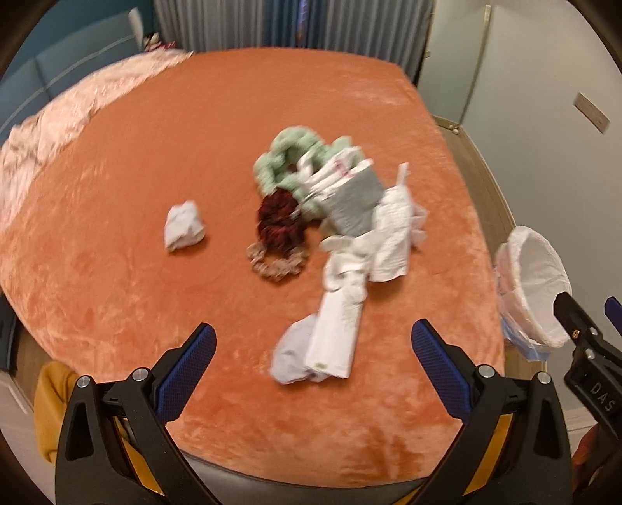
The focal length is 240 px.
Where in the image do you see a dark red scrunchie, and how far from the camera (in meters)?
(277, 226), 0.297 meters

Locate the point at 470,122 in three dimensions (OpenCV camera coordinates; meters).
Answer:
(1.319, -1.082, 1.447)

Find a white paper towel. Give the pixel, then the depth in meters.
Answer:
[392, 240], 0.252 meters

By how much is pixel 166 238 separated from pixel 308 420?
11.39 inches

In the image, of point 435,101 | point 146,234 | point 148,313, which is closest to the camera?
point 148,313

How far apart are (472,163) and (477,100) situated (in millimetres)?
610

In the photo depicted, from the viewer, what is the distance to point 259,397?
213mm

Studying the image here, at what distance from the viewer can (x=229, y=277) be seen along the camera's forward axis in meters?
0.286

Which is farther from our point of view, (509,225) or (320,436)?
(509,225)

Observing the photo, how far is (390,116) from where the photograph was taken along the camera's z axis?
56.6cm

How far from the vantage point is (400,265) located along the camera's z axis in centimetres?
26.2

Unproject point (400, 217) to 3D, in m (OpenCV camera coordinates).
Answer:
(0.098, -0.039, 0.252)

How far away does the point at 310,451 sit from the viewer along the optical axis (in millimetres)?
186

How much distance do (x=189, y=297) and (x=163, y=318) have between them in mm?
45

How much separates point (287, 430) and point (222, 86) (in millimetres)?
940

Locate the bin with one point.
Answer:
[533,280]

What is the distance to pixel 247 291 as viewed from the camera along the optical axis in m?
0.279

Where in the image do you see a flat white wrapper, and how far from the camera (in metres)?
(339, 338), 0.227 metres

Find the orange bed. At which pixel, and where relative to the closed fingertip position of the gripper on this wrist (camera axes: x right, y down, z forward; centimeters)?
(117, 280), offset (-28.3, 0.6, 13.1)

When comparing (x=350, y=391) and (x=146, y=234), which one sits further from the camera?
(x=146, y=234)

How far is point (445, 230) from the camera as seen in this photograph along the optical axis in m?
0.355

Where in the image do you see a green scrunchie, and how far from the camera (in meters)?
(288, 155), 0.370 meters

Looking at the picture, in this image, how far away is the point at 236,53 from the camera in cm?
100.1
